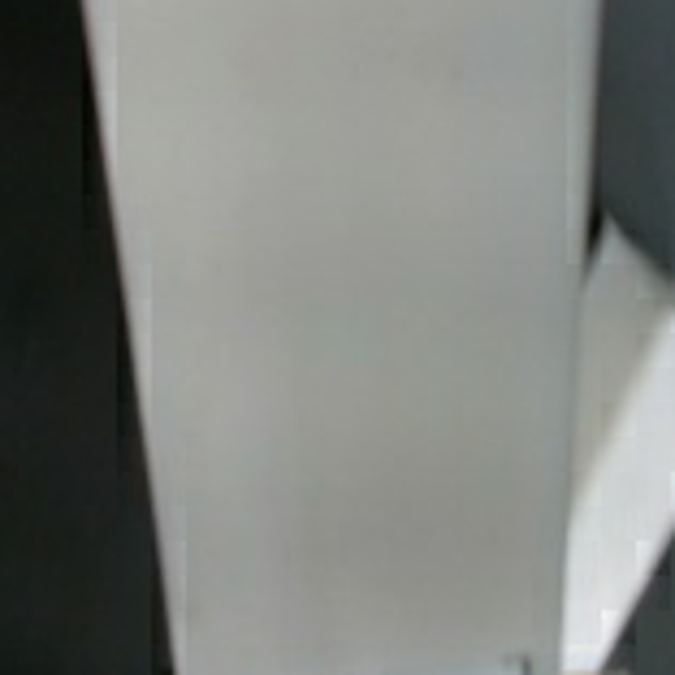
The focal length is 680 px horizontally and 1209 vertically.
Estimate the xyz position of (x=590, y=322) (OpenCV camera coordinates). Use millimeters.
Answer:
(57, -2, 155)

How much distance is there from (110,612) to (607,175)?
0.455ft

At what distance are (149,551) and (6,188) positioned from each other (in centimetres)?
6.1

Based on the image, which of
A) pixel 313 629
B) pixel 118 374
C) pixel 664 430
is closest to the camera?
pixel 313 629

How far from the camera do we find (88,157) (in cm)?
15.0

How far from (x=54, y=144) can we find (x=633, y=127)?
5.07 inches

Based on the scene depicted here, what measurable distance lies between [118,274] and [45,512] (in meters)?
0.04

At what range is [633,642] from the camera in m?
0.19

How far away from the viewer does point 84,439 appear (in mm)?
167

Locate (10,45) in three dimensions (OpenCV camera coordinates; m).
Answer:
(-0.068, -0.034, 0.143)

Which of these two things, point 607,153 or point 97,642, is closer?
point 607,153

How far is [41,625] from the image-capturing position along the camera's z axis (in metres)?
0.18

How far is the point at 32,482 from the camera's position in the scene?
16.9 cm

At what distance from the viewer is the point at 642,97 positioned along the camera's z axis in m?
0.15

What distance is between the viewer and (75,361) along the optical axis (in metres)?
0.16

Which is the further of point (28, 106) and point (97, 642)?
point (97, 642)

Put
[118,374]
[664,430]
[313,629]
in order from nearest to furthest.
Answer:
1. [313,629]
2. [664,430]
3. [118,374]

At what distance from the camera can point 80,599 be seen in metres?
0.18

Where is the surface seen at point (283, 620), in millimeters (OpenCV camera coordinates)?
(-5, 15, 65)

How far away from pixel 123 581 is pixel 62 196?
60 millimetres

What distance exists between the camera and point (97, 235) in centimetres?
15.5
